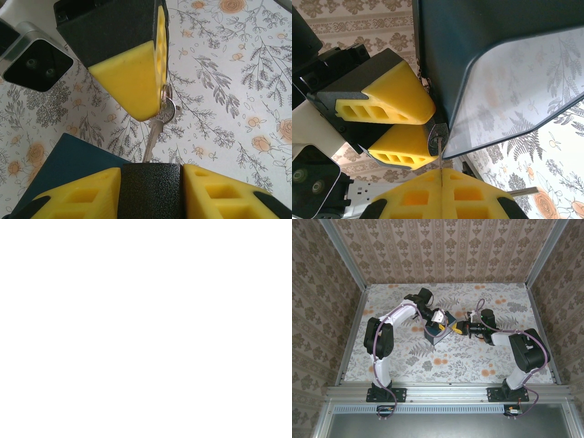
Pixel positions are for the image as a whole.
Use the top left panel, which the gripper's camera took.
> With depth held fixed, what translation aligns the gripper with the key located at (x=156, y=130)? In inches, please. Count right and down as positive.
+0.1, -0.6
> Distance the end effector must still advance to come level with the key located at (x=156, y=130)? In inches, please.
0.7
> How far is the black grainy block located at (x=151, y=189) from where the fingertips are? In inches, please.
0.5
